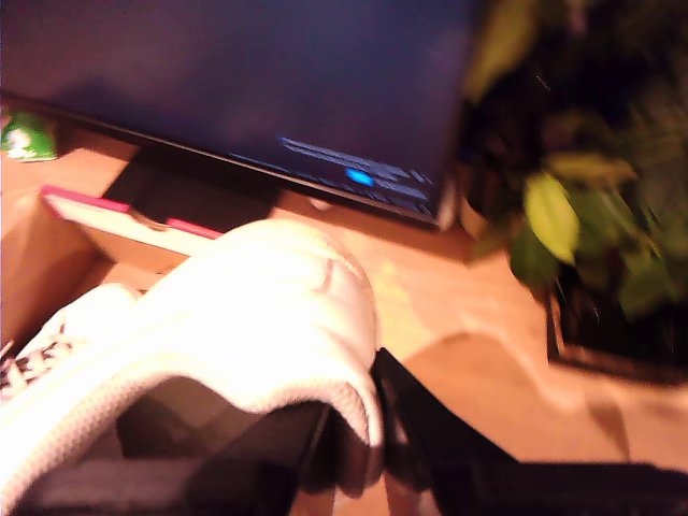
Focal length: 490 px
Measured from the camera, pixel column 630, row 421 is 0.416m away.
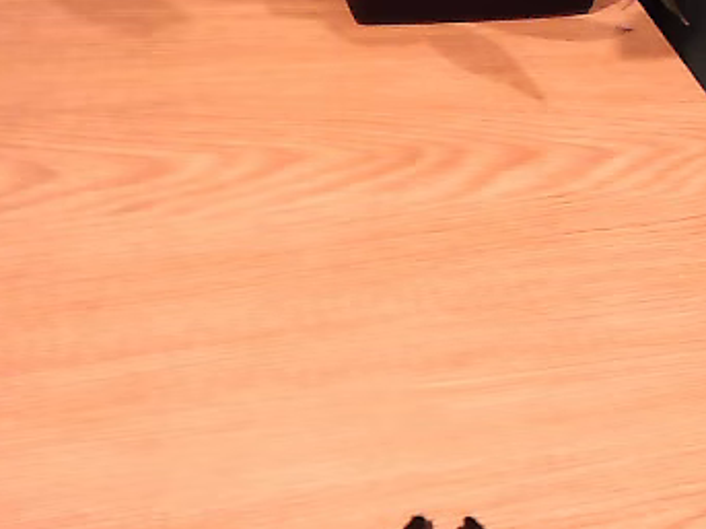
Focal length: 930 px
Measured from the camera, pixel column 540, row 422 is 0.263m away.
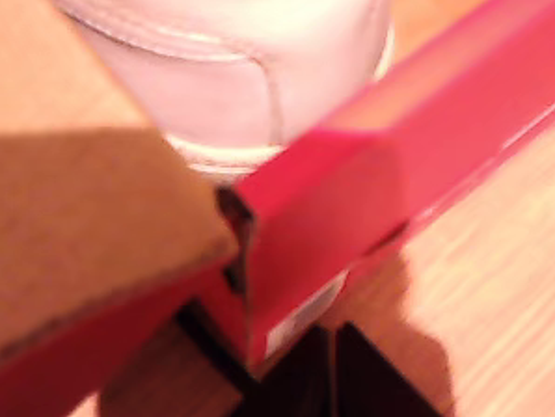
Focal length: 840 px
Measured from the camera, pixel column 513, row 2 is 0.098m away.
